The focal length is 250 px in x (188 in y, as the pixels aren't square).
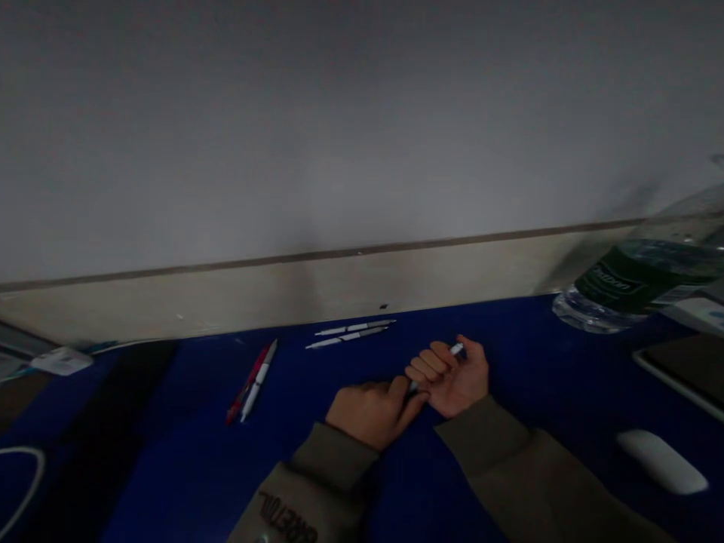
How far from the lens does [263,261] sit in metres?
0.331

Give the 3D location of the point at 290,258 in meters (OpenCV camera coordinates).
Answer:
(-0.100, -0.023, 0.334)

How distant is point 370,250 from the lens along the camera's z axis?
342 millimetres

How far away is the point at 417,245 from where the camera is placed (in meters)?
0.343

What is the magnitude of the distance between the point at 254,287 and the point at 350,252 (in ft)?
0.522

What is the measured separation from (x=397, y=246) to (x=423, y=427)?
0.291 metres

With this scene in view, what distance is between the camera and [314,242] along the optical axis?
0.323 metres

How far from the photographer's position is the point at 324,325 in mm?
434

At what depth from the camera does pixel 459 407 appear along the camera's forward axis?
0.283 meters

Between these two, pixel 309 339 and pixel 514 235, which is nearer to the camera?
pixel 514 235

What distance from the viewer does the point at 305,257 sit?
1.103 feet

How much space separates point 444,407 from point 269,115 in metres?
0.499

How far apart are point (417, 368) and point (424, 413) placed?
6.7 cm

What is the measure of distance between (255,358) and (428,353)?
26.4 cm

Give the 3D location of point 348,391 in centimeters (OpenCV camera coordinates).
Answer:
(-1.7, 19.2, 29.2)

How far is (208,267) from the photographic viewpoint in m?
0.328

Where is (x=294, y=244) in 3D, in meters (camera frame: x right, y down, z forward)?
(-0.091, -0.047, 0.323)

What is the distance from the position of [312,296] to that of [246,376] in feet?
0.601

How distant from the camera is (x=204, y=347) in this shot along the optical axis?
0.403m
